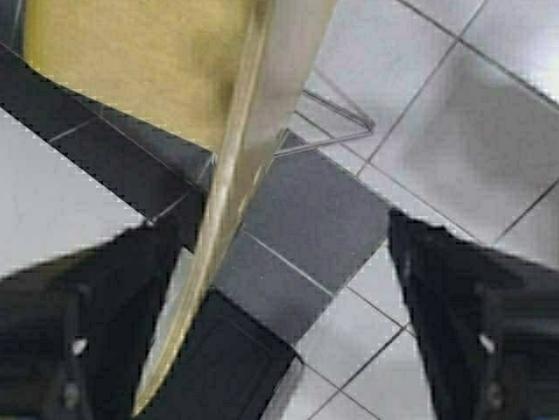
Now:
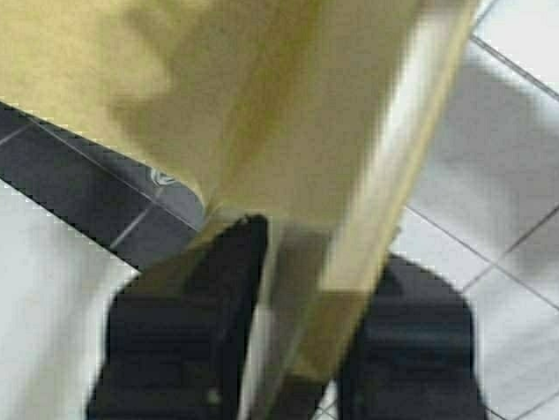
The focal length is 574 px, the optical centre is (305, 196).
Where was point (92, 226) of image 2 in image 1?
[157, 213]
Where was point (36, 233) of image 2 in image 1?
[113, 215]
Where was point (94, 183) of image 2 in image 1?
[160, 178]
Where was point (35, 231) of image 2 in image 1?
[112, 214]
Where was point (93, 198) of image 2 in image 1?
[159, 191]
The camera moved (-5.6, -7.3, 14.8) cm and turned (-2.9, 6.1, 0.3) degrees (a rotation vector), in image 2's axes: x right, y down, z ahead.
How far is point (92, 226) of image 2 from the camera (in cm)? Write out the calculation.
Match in image 1: (157, 213)
Lens distortion: small
Corrected for the turn = (157, 213) rotated by (2.9, -6.1, -0.3) degrees = (90, 185)
Shift in y = 185 - 226 = -41 px
Pixels from centre = 185 - 196 = -11 px
Depth = (focal length * move down - pixels from centre * move ahead) / shift = (574 * (-7.3) - (-11) * 14.8) / (-41) = (-4190.2 - (-162.8)) / (-41) = -4027.4 / (-41) = 98.2 cm
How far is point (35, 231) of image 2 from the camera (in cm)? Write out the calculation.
Match in image 1: (112, 214)
Lens distortion: small
Corrected for the turn = (112, 214) rotated by (2.9, -6.1, -0.3) degrees = (41, 186)
Shift in y = 186 - 231 = -45 px
Pixels from centre = 186 - 196 = -10 px
Depth = (focal length * move down - pixels from centre * move ahead) / shift = (574 * (-7.3) - (-10) * 14.8) / (-45) = (-4190.2 - (-148)) / (-45) = -4042.2 / (-45) = 89.8 cm
